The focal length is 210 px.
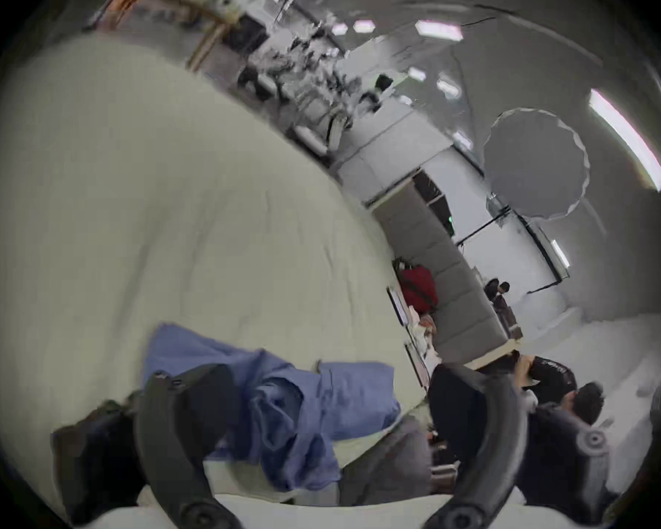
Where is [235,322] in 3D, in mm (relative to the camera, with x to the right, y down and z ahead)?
(-126, 76, 252)

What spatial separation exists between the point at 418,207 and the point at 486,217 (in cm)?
617.6

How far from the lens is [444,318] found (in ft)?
2.98

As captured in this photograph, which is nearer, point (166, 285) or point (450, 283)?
point (166, 285)

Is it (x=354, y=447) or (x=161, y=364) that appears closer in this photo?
(x=161, y=364)

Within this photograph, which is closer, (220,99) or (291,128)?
(220,99)

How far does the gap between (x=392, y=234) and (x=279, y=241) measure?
0.95 meters

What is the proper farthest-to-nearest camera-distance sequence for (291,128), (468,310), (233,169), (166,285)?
(291,128) > (468,310) > (233,169) > (166,285)

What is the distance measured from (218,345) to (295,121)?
2699 mm

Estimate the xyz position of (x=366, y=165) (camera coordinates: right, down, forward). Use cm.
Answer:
(55.2, -153.0, 296.1)

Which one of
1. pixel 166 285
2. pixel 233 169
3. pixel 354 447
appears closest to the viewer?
pixel 166 285

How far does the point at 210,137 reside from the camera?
1.354 ft

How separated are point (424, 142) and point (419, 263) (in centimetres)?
232.5

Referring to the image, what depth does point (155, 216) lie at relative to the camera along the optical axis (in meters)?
0.22

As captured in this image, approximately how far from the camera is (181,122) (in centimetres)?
34.4

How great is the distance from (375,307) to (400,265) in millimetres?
464

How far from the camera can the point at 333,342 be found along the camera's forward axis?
38.9 cm

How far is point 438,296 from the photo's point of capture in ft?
3.16

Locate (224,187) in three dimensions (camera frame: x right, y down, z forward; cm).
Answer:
(-21.5, -15.7, 37.1)

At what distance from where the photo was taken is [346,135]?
10.996ft

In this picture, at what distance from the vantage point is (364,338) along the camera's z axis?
0.48m

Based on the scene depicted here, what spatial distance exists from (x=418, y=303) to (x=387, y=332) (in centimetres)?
38.4

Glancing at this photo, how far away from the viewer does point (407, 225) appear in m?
1.19
